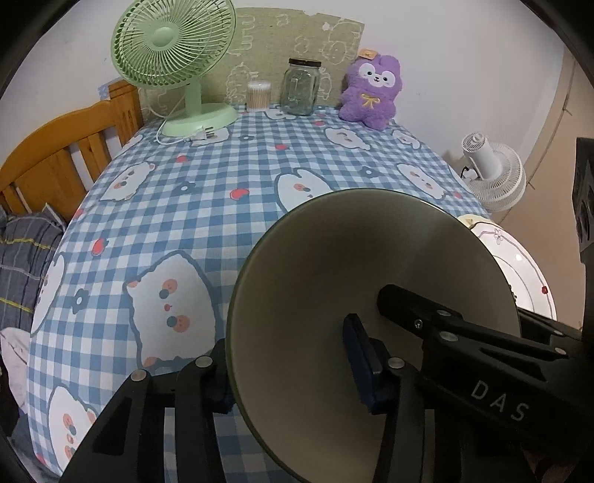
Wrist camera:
Input: Looking at this photo, what's the depth of the top green plate @ column 334, row 282?
Options: 33.8 cm | 19.8 cm | 11.6 cm | 57.7 cm
Output: 11.6 cm
Input: Looking at this photo, what's the depth of the spot at pixel column 356, row 91?
Options: 41.1 cm | 26.8 cm | 63.1 cm
Output: 41.1 cm
Input: Looking at this photo, what's the depth of the spot at pixel column 458, row 194?
Options: 33.9 cm | 24.0 cm | 48.1 cm
Output: 33.9 cm
Input: Looking at this photo, what's the depth of the spot at pixel column 117, row 366?
Options: 12.3 cm | 18.2 cm
Output: 12.3 cm
Input: Looking at this photo, what's the depth of the spot at pixel column 341, row 237?
Options: 19.1 cm | 10.9 cm
Output: 10.9 cm
Input: Looking at this photo, what's the depth of the spot at pixel column 281, row 430?
Options: 23.2 cm | 12.0 cm | 6.2 cm | 3.2 cm
Output: 6.2 cm
